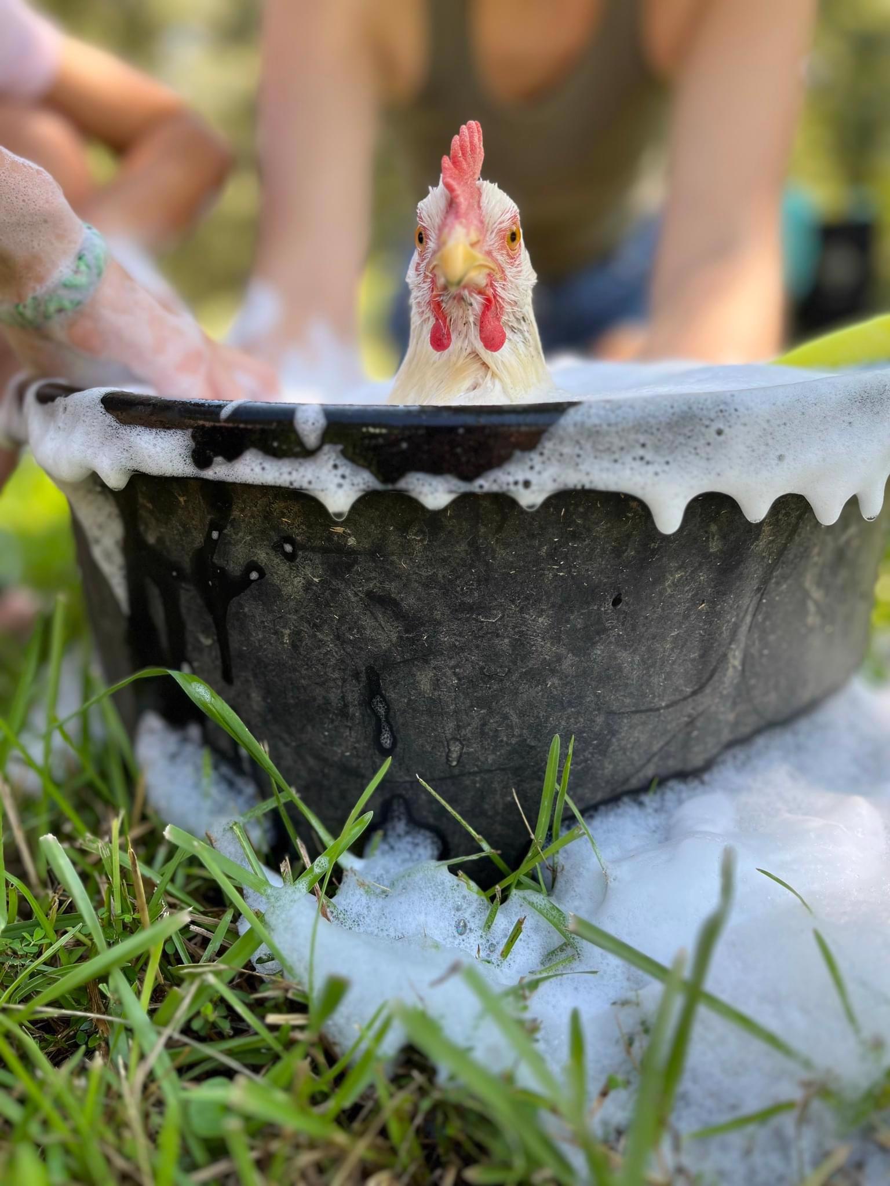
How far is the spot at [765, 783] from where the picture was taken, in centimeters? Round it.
60 cm.
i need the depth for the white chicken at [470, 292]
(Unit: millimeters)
603 mm.
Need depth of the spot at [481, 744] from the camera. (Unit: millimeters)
570 mm.
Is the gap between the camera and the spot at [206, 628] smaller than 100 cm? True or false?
True.
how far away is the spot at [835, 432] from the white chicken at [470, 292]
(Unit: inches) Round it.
8 in.
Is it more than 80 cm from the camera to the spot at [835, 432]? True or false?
False.
